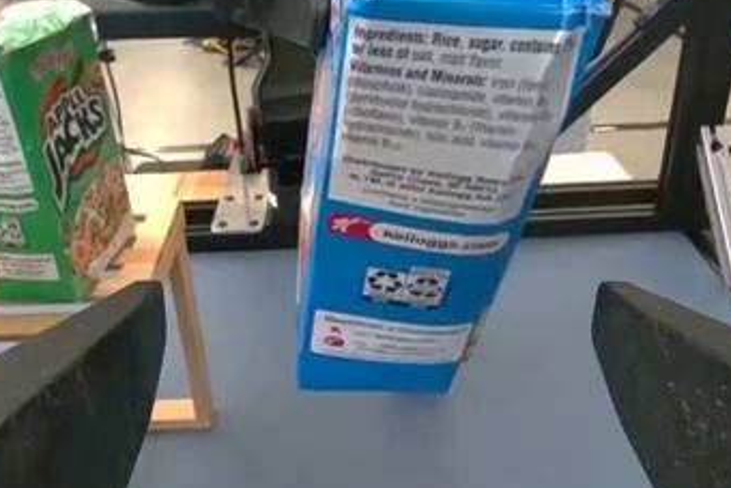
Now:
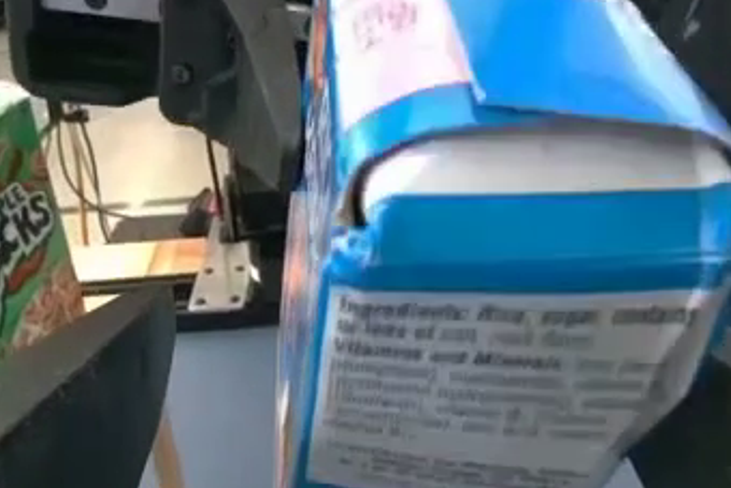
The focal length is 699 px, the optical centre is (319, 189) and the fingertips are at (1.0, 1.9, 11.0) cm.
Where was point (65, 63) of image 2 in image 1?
out of view
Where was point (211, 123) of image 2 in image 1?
[252, 17]
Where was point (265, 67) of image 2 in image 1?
out of view
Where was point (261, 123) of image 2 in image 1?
[297, 1]
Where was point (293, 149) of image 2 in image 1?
[321, 12]
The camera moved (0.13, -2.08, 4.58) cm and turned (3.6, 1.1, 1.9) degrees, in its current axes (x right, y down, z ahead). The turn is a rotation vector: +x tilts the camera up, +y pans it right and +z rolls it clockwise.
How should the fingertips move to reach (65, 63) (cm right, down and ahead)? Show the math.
In image 1: out of view, so can't triangulate
Depth ≈ 20.5 cm
Right of the camera = (x − centre x) × depth / focal length = (65 − 319) × 20.5 / 699 = -7.4 cm
Down from the camera = (y − centre y) × depth / focal length = (63 − 189) × 20.5 / 699 = -3.7 cm
Offset = (right, down, depth) − fingertips = (-7.4, -3.7, 20.5) − (1.0, 1.9, 11.0) = (-8.4, -5.6, 9.5) cm
Is that point where the fingertips would close? no
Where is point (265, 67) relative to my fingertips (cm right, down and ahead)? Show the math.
In image 1: out of view, so can't triangulate
Depth ≈ 14.0 cm
Right of the camera = (x − centre x) × depth / focal length = (265 − 319) × 14.0 / 699 = -1.1 cm
Down from the camera = (y − centre y) × depth / focal length = (67 − 189) × 14.0 / 699 = -2.4 cm
Offset = (right, down, depth) − fingertips = (-1.1, -2.4, 14.0) − (1.0, 1.9, 11.0) = (-2.1, -4.3, 3.0) cm
Is that point where the fingertips would close? no
